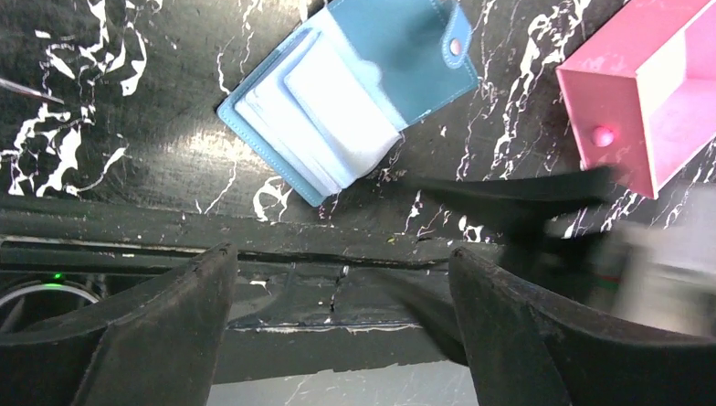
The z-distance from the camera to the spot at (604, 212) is 50cm.
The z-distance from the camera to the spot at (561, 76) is 37cm.
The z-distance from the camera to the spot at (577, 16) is 36cm.
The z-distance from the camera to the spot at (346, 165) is 28cm.
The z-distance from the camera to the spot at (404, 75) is 28cm.
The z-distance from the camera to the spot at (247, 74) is 25cm.
